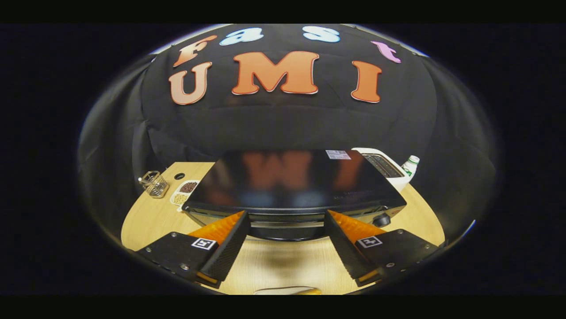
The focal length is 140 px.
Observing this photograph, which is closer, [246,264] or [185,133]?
[246,264]

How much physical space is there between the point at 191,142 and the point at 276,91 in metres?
0.68

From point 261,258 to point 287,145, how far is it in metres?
0.68

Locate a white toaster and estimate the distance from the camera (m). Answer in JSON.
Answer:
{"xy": [384, 166], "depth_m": 0.392}

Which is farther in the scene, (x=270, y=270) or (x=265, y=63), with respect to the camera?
(x=265, y=63)

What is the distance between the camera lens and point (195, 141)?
2.687 ft

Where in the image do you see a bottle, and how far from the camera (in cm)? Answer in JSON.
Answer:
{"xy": [411, 165], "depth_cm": 37.8}

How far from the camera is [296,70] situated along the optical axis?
0.57 m

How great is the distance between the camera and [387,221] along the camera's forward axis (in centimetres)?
20.5

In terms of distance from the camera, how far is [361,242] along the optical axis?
0.08 metres

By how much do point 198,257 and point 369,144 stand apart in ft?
3.17

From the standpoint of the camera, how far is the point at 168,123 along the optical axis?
28.49 inches

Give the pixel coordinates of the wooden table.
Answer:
(146, 221)

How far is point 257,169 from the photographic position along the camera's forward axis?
28.8 centimetres

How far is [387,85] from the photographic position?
56.5 cm

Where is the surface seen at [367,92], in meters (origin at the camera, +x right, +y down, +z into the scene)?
(0.448, -0.462, 0.614)

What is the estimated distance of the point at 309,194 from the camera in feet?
0.73

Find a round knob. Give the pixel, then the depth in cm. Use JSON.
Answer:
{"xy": [381, 219], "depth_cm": 20.8}

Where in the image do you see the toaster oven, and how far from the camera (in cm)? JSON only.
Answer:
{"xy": [294, 181], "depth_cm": 25.2}

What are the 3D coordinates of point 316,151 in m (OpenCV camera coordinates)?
(0.076, -0.040, 0.363)

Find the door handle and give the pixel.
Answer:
[287, 224]

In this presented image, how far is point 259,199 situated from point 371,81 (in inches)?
33.87
